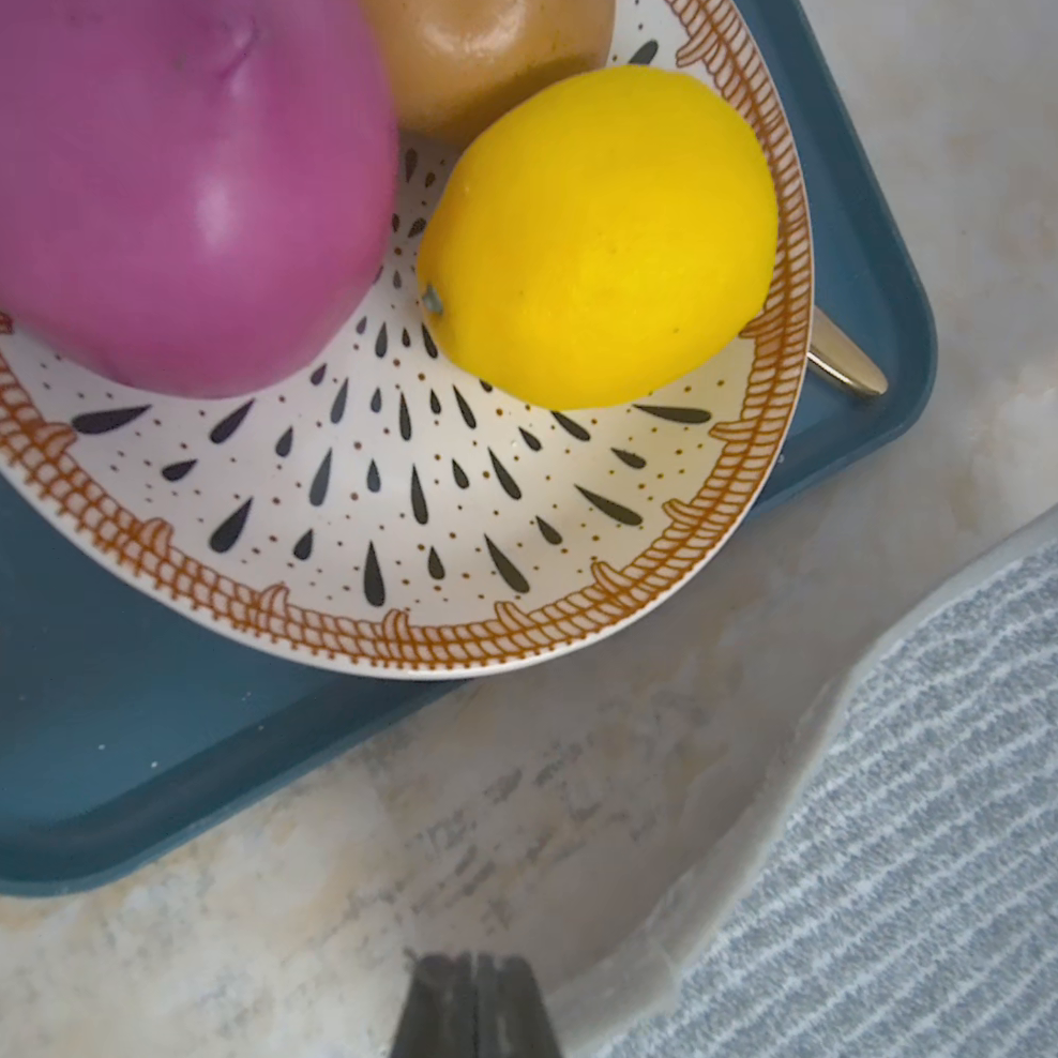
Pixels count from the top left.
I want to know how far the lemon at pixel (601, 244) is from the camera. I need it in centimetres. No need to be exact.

~14 centimetres

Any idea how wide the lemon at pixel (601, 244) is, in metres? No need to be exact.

~0.08 metres

